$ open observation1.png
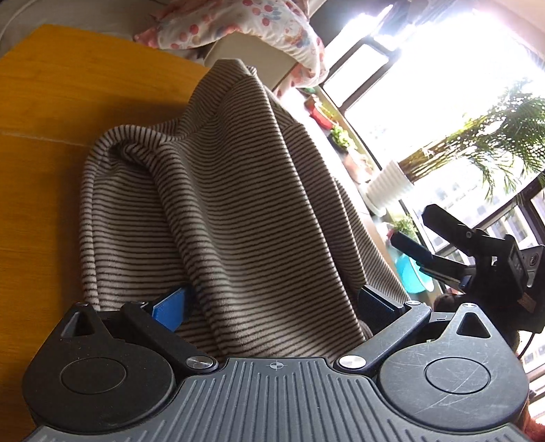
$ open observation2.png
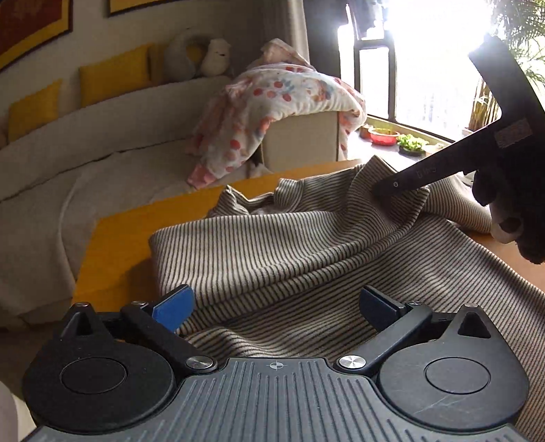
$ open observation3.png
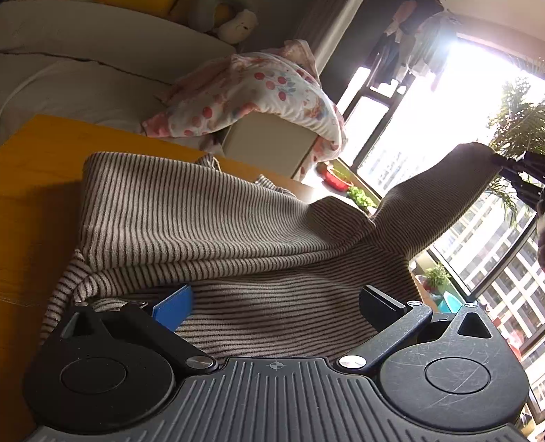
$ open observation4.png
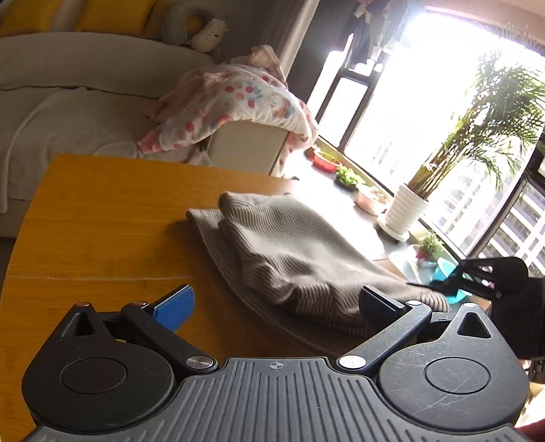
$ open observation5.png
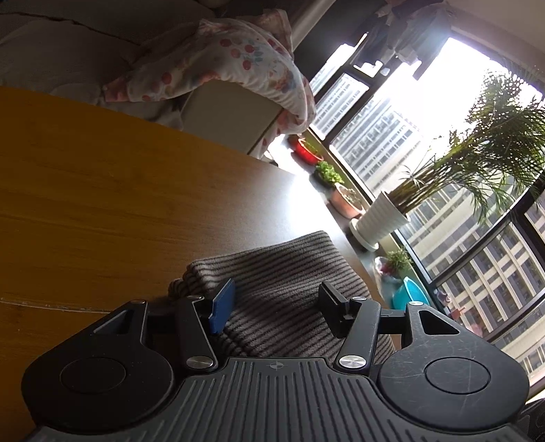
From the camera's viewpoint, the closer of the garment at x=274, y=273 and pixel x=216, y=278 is pixel x=216, y=278.
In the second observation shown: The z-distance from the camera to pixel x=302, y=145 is 27.1 inches.
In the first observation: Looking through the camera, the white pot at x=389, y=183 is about 72.4 inches away.
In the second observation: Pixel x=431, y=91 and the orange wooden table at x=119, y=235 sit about 113.9 inches from each other.
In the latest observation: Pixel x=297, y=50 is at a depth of 38.8 inches.
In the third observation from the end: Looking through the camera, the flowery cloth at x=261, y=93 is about 20.1 inches away.
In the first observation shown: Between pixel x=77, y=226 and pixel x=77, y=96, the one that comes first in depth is pixel x=77, y=226.
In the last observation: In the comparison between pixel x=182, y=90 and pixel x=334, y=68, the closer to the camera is pixel x=182, y=90.
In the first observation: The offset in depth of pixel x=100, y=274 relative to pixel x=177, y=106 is -5.9 inches.
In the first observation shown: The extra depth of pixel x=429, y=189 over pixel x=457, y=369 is 78.2 inches.
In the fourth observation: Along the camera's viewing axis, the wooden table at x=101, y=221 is 10.4 inches out.
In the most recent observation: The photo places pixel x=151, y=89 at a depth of 17.9 inches.
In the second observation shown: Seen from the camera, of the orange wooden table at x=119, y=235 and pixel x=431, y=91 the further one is pixel x=431, y=91.
